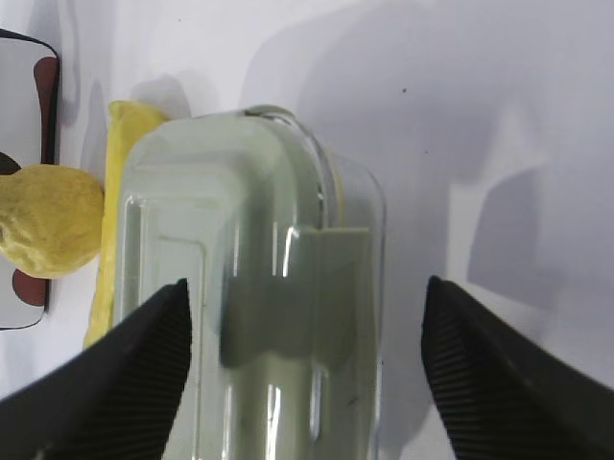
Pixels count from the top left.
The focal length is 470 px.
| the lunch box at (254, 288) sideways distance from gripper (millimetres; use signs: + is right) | -12 |
